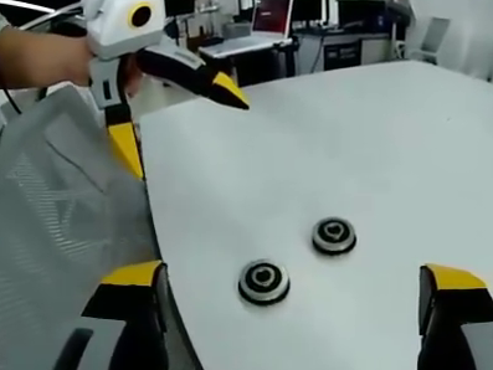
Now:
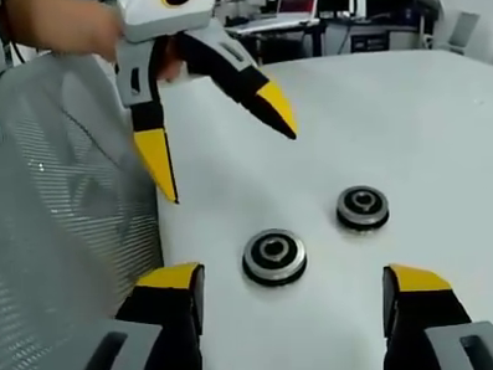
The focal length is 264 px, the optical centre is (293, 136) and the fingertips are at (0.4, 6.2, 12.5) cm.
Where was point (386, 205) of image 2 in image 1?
[353, 233]
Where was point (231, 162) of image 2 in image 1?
[216, 193]
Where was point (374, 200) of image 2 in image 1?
[343, 230]
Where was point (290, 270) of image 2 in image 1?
[277, 292]
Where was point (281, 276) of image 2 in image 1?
[270, 297]
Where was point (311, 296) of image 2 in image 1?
[295, 314]
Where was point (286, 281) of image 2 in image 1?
[274, 301]
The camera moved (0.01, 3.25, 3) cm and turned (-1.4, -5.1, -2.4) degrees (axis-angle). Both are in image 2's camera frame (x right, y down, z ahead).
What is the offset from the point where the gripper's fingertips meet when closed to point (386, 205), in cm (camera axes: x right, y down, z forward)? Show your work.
Same point in image 1: (353, 233)
Lens distortion: too large to triangulate
Estimated depth ≈ 20.0 cm
Right of the camera ≈ 7.6 cm
Down from the camera ≈ 5.6 cm
Offset = (right, down, depth) − fingertips = (7.6, 5.6, 20.0) − (0.4, 6.2, 12.5) = (7.2, -0.6, 7.5) cm
Would closing now pinch that exact spot? no
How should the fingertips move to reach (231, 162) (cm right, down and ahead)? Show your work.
Same point in image 1: (216, 193)
Lens distortion: too large to triangulate
Estimated depth ≈ 29.3 cm
Right of the camera ≈ -7.1 cm
Down from the camera ≈ 2.9 cm
Offset = (right, down, depth) − fingertips = (-7.1, 2.9, 29.3) − (0.4, 6.2, 12.5) = (-7.5, -3.3, 16.8) cm
Would closing now pinch that exact spot? no
